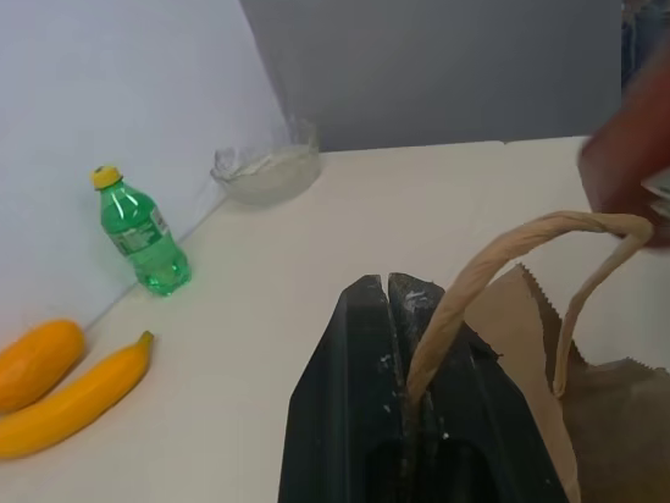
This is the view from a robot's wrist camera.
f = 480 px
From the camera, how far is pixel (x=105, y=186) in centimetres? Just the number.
53.2
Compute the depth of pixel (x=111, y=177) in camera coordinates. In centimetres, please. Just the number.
53.3
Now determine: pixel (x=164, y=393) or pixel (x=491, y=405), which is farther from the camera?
pixel (x=164, y=393)
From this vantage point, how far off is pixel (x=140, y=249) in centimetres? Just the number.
56.2
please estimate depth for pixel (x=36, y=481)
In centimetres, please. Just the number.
41.7
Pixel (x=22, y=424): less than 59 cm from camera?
yes
